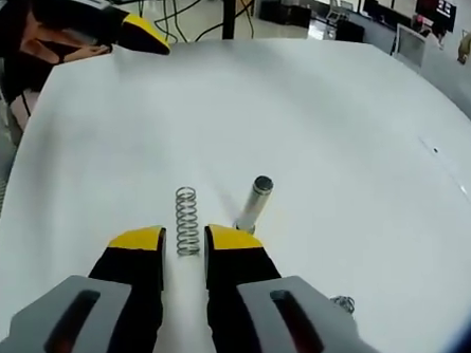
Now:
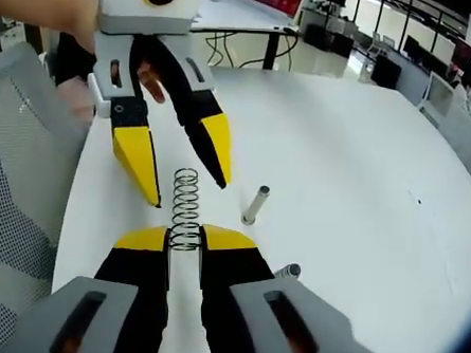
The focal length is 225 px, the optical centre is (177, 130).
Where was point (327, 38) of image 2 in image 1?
[284, 12]
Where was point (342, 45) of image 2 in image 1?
[300, 17]
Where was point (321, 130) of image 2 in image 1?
[307, 91]
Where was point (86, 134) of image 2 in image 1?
[17, 149]
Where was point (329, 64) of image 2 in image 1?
[290, 37]
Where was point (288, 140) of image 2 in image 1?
[271, 107]
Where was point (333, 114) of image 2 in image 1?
[315, 73]
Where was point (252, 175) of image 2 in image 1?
[235, 162]
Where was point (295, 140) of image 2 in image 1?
[280, 106]
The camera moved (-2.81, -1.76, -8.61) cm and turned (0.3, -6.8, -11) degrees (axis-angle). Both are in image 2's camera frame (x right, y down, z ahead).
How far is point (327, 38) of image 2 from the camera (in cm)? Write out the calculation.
Same point in image 1: (284, 12)
Lens distortion: too large to triangulate
Depth by eye ≈ 376.4 cm
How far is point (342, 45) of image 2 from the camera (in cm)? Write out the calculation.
Same point in image 1: (300, 17)
Lens distortion: too large to triangulate
Depth by eye ≈ 372.8 cm
